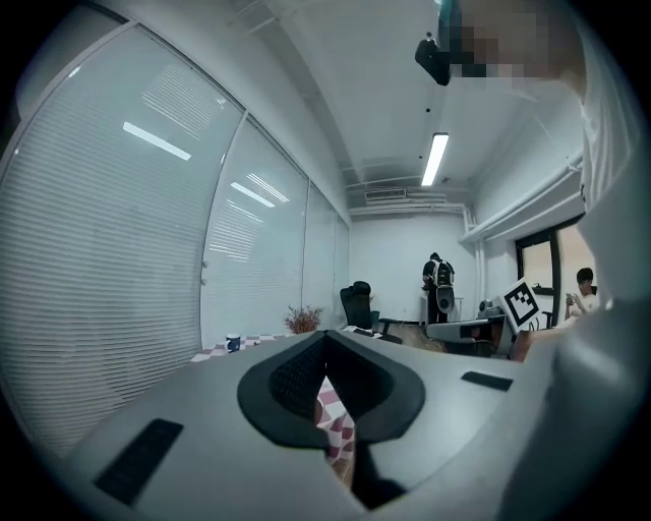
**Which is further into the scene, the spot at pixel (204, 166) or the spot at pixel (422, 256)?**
spot at pixel (422, 256)

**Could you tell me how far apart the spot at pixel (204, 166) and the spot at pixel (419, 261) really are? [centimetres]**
401

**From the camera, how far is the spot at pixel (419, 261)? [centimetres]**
332

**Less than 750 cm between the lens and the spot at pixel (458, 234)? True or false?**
True.

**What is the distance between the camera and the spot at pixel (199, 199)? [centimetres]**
67

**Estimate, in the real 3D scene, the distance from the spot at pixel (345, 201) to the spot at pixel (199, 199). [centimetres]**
313

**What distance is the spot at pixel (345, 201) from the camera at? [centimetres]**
340

